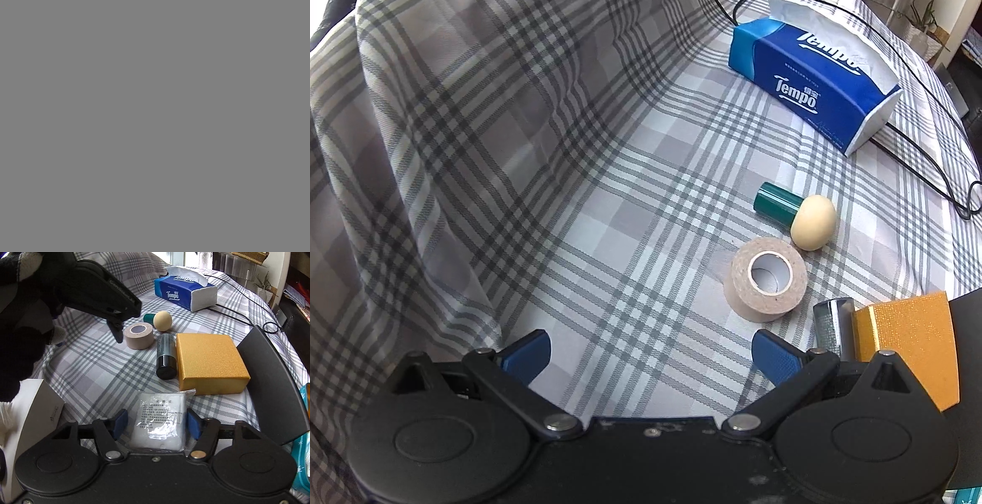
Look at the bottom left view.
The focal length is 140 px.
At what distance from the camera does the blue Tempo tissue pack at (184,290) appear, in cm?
29.1cm

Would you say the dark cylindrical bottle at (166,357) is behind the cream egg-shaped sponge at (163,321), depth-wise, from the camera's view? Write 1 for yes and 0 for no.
0

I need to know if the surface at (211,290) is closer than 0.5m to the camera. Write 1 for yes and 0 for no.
1

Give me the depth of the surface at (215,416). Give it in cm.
15.6cm

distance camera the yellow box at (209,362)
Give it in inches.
6.4in

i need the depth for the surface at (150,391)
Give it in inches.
7.2in

